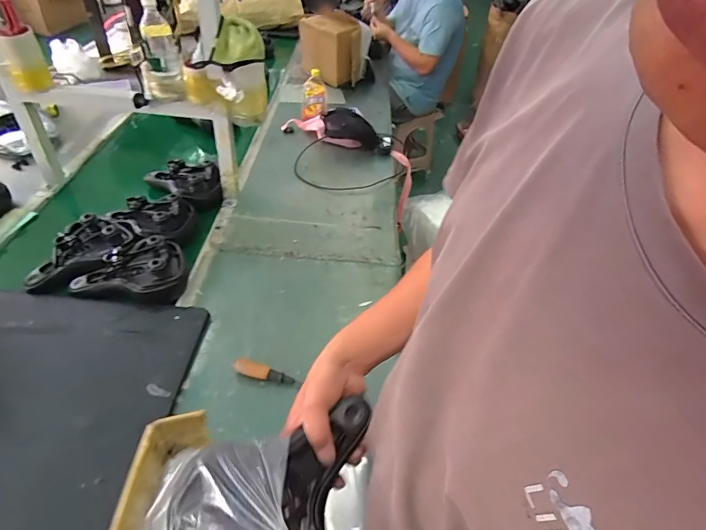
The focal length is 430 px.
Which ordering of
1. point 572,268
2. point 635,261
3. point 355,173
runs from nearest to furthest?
point 635,261, point 572,268, point 355,173

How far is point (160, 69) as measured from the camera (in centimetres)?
104.9

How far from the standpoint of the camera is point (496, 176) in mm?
279

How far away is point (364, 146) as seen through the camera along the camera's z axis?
5.191 feet

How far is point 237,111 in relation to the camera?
1.110 meters

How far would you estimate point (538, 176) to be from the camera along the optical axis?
230 mm

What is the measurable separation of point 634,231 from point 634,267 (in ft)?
0.047

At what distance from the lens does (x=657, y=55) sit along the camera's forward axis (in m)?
0.090

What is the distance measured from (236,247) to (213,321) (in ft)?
0.851

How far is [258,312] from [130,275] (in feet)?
1.029

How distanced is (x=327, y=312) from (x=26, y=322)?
0.629 metres

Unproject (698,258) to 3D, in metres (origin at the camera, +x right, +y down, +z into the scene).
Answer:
(0.124, -0.002, 0.154)

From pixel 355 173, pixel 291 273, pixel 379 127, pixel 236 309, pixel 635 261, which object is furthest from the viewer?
pixel 379 127

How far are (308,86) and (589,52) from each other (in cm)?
155.1

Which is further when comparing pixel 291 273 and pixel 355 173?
pixel 355 173

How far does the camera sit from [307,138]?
162.5 centimetres

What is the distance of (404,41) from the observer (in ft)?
7.334

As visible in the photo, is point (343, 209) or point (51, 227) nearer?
point (343, 209)

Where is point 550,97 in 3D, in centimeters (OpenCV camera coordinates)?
(11.3, -9.6, 24.6)

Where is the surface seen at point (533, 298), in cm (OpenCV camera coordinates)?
(9.2, 1.7, 21.9)

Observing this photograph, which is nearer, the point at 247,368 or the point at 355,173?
the point at 247,368

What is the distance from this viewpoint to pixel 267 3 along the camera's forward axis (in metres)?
2.452

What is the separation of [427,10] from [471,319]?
7.487ft
